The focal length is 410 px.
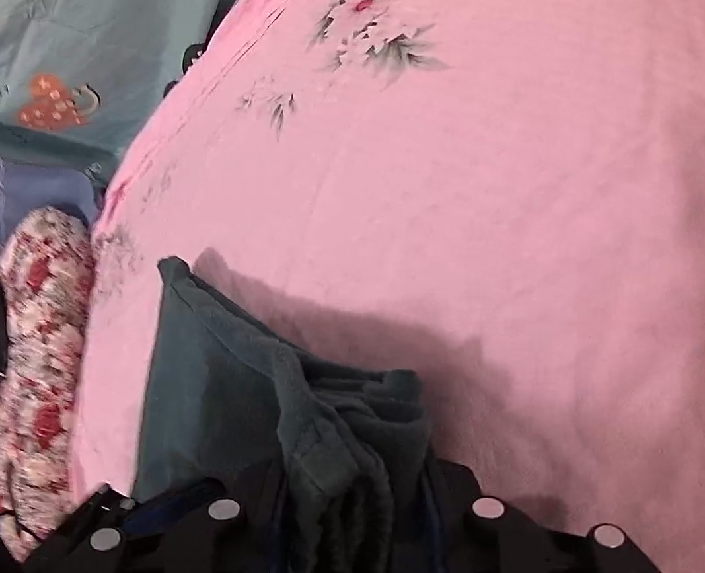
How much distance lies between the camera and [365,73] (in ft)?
0.686

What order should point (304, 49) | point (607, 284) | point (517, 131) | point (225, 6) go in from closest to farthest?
point (607, 284) < point (517, 131) < point (304, 49) < point (225, 6)

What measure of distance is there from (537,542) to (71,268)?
0.787 meters

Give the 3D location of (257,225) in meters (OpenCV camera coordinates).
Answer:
(-0.057, -0.037, 0.240)

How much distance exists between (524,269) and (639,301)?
36 millimetres

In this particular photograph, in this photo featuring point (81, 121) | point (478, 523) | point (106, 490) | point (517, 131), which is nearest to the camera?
point (478, 523)

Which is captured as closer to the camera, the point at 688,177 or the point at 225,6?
the point at 688,177

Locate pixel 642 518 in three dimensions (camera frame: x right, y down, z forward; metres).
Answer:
(0.069, 0.052, 0.065)

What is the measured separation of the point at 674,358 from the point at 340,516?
9.2 centimetres

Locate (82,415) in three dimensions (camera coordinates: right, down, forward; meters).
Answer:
(-0.416, 0.185, 0.498)

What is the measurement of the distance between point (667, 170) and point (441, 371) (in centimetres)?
9.4

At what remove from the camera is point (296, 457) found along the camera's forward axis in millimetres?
91

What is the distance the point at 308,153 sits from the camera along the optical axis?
0.735ft

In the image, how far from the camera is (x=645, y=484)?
6.8 cm

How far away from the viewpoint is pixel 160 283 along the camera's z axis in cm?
34.7

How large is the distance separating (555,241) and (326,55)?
0.221m

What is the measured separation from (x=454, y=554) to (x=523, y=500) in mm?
38

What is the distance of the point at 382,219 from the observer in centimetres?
16.4

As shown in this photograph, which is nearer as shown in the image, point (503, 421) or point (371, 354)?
point (503, 421)

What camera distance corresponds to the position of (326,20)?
27.1 cm

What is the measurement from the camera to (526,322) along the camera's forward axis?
0.107 metres

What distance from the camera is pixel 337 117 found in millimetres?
213

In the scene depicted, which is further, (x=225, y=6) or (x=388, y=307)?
(x=225, y=6)
